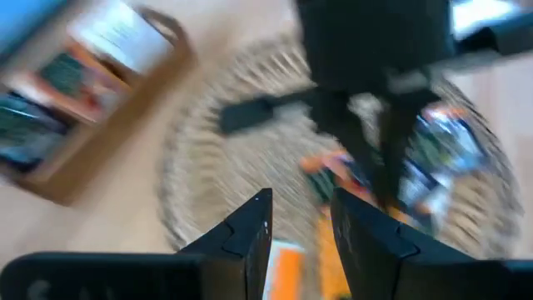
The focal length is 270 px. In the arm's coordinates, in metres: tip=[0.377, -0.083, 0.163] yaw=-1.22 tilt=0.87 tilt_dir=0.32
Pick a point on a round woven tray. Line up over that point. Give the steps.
Round woven tray: pixel (216, 192)
Spot straight below the gripper: (274, 258)
Error right in the image ≈ -0.061 m
Error up in the image ≈ 0.067 m
Image right, in the arm's axes = (cos(yaw), sin(yaw)) = (cos(-1.22), sin(-1.22)) = (0.344, -0.939)
Image up, in the arm's axes = (-sin(yaw), cos(yaw)) = (0.939, 0.344)
Move = error right × image right + error up × image up = -0.061 × (0.344, -0.939) + 0.067 × (0.939, 0.344) = (0.042, 0.080) m
Target = tip + move = (0.377, -0.083) + (0.042, 0.080) = (0.419, -0.003) m
Distance to move = √(0.042² + 0.080²) = 0.090 m
Lined up to begin with (within 0.02 m)? 0.090 ≥ 0.02, so no
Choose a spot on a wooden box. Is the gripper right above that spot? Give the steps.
Wooden box: pixel (83, 99)
Spot straight below the gripper: (274, 258)
Error right in the image ≈ -0.215 m
Error up in the image ≈ 0.164 m
Image right, in the arm's axes = (cos(yaw), sin(yaw)) = (cos(-1.22), sin(-1.22)) = (0.344, -0.939)
Image up, in the arm's axes = (-sin(yaw), cos(yaw)) = (0.939, 0.344)
Move = error right × image right + error up × image up = -0.215 × (0.344, -0.939) + 0.164 × (0.939, 0.344) = (0.080, 0.258) m
Target = tip + move = (0.377, -0.083) + (0.080, 0.258) = (0.457, 0.175) m
Distance to move = √(0.080² + 0.258²) = 0.270 m
Lined up (within 0.02 m)? 0.270 ≥ 0.02, so no
